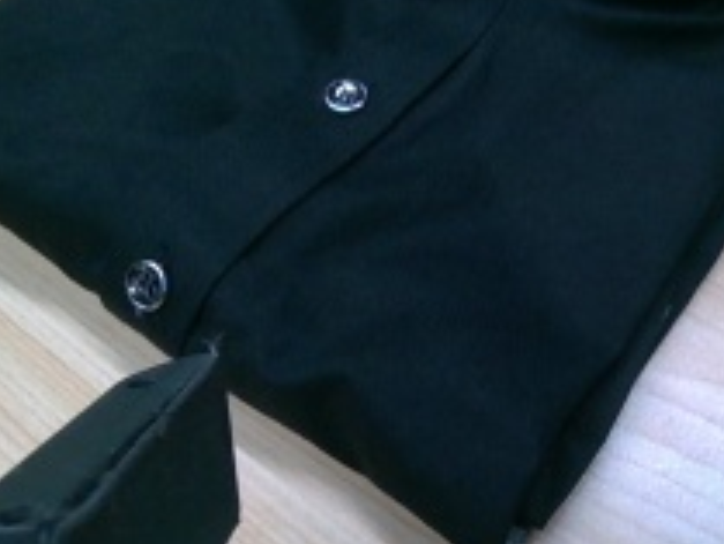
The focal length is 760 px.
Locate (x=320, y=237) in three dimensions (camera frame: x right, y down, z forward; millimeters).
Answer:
(-9, -8, 179)

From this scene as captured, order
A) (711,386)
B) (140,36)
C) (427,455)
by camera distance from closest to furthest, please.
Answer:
(427,455), (711,386), (140,36)

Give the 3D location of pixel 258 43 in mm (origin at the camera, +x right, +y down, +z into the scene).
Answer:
(-27, -62, 217)

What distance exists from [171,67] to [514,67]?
91mm

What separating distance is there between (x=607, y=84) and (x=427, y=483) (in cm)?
11.8

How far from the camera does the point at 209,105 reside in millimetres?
204

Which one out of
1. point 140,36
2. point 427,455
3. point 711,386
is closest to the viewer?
point 427,455

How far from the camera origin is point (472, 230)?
183mm

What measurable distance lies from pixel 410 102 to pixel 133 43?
0.252 feet

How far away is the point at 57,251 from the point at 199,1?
0.080 metres

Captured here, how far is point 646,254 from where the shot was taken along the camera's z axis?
0.176 metres

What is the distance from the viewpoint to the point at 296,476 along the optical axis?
174 mm

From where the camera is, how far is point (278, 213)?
17.9 centimetres

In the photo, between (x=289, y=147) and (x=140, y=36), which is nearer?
(x=289, y=147)

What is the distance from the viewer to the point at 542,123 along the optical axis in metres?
0.196

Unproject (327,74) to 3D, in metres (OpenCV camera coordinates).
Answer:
(-0.008, -0.052, 0.206)

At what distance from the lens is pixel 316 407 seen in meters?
0.163

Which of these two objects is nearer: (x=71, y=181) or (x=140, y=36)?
(x=71, y=181)

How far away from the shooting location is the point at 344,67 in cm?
20.7

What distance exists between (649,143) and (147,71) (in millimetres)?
133

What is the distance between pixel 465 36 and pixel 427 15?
14 mm

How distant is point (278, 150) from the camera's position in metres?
0.190
